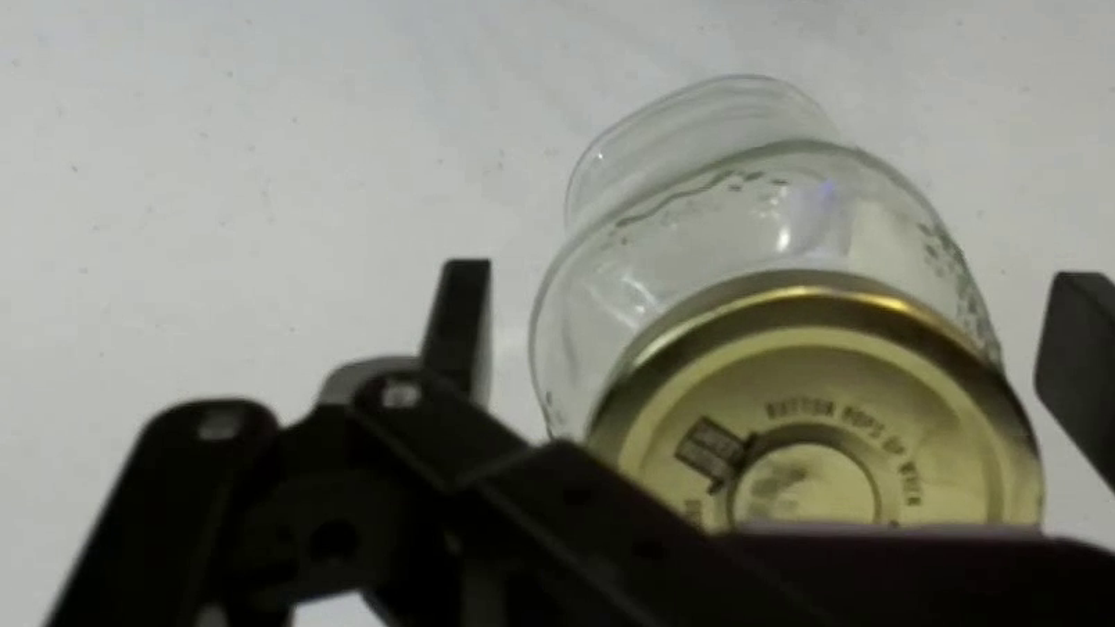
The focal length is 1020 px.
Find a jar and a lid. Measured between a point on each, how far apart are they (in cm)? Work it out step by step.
Jar: pixel (770, 351), depth ≈ 14.1 cm
Lid: pixel (806, 404), depth ≈ 14.3 cm
Difference in the image plane ≈ 0.9 cm
Depth difference = 14.3 − 14.1 = 0.2 cm
Straight-line distance = √(difference in the image plane² + depth difference²) = √(0.9² + 0.2²) = 0.9 cm
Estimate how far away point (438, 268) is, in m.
0.329
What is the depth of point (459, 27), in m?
0.310
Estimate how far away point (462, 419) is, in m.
0.111
